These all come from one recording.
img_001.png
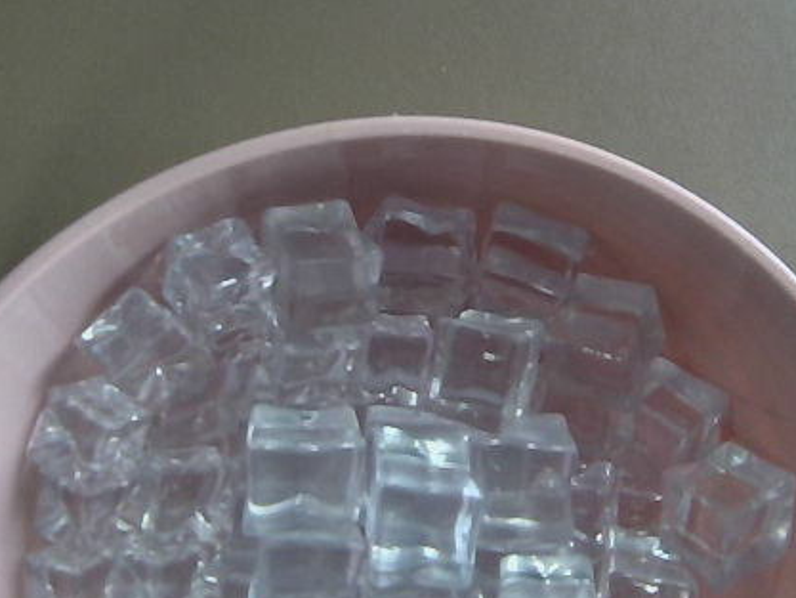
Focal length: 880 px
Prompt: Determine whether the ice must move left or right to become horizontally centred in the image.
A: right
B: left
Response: B: left

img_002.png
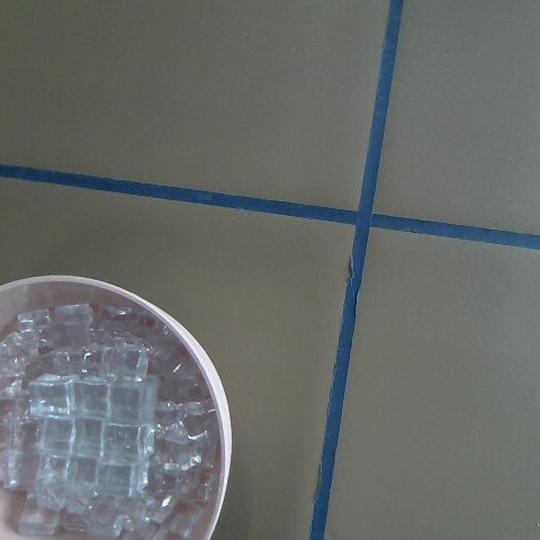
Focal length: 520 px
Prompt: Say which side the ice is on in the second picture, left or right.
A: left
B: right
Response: A: left

